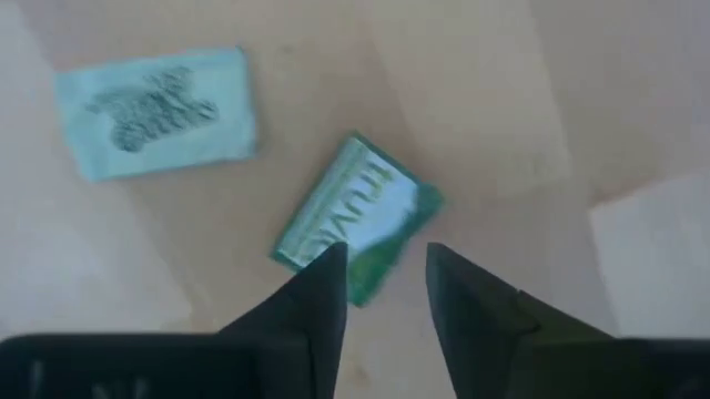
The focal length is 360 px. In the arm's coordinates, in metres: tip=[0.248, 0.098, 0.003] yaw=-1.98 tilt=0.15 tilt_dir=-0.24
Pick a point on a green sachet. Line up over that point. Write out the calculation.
Green sachet: at (368, 206)
Going straight down, the gripper lands at: (386, 245)
Offset right in the picture ≈ -0.006 m
Offset up in the picture ≈ 0.014 m
Picture right, in the arm's axes = (cos(yaw), sin(yaw)) = (cos(-1.98), sin(-1.98)) = (-0.398, -0.917)
Picture up, in the arm's axes = (-sin(yaw), cos(yaw)) = (0.917, -0.398)
Move = offset right × picture right + offset up × picture up = -0.006 × (-0.398, -0.917) + 0.014 × (0.917, -0.398) = (0.015, 0.000) m
New position = tip + move = (0.248, 0.098) + (0.015, 0.000) = (0.263, 0.098) m
Distance to move = √(0.015² + 0.000²) = 0.015 m
Lined up to begin with (within 0.02 m)? 0.015 < 0.02, so yes
